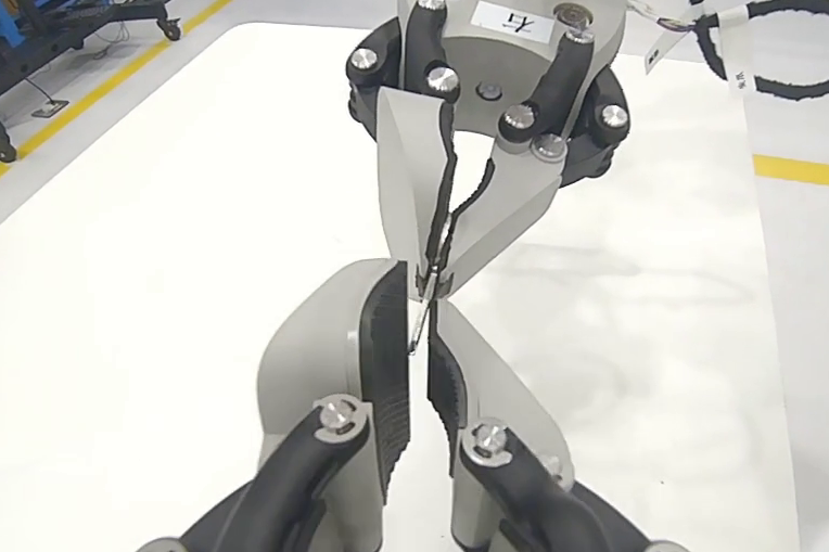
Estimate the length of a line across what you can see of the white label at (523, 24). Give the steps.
Physical size ≈ 2.4 cm
Edge pixels: (474, 12), (551, 32)
Size in pixels = √((551 − 474)² + (32 − 12)²) = 80 px
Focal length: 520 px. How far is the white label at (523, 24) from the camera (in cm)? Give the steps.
Depth = focal length × physical size ÷ size in pixels = 520 × 2.4 ÷ 80 = 15.6 cm
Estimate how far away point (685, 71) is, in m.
0.527
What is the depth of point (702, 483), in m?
0.266
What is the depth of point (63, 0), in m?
2.584
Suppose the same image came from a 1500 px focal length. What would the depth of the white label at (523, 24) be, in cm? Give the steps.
Depth = focal length × physical size ÷ size in pixels = 1500 × 2.4 ÷ 80 = 45.0 cm
